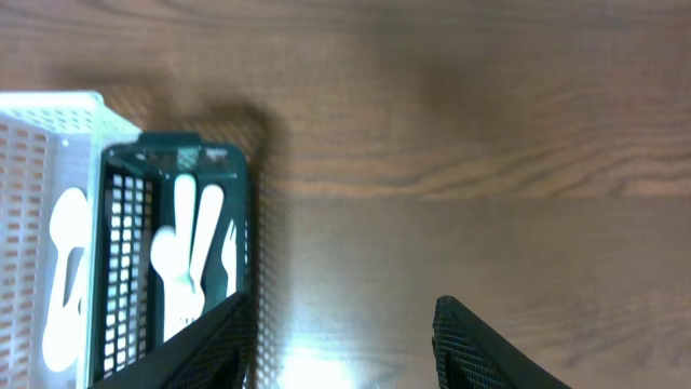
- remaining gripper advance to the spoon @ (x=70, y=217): 0.254 meters.
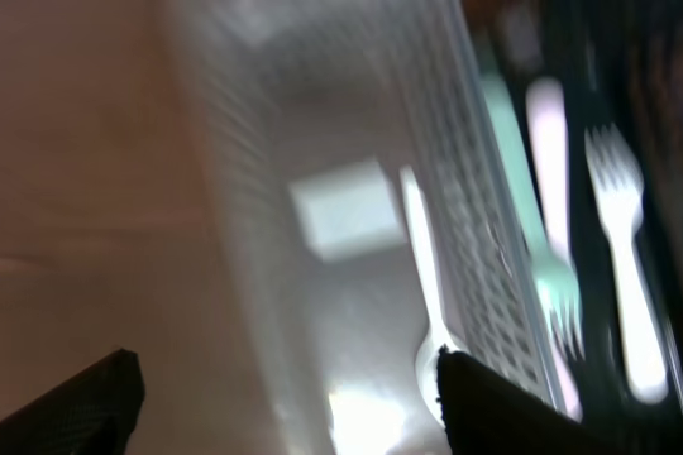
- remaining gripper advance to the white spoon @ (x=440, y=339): 0.141 meters.
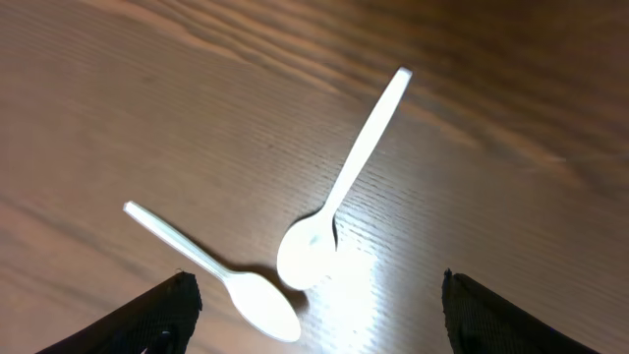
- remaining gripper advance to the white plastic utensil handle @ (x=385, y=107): 0.119 meters.
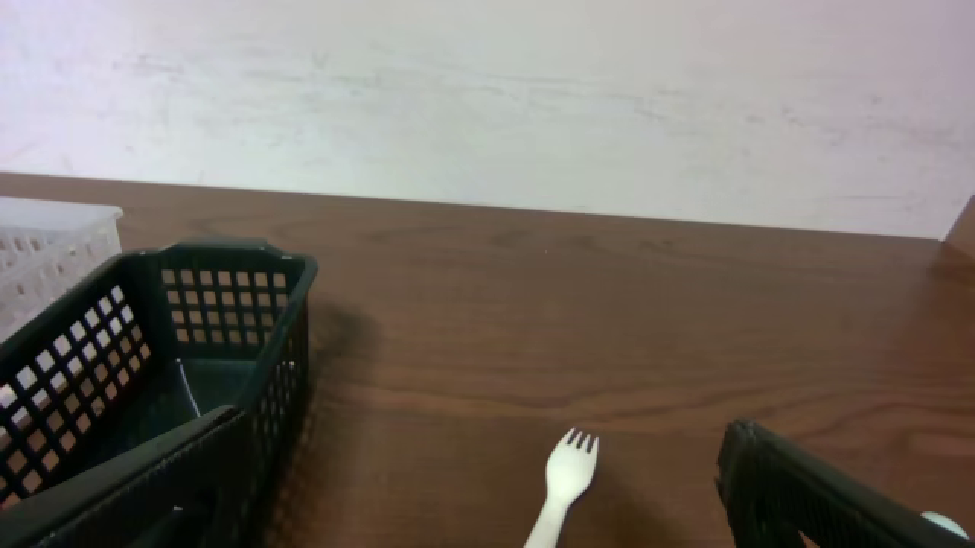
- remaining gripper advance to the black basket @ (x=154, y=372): 0.198 meters.
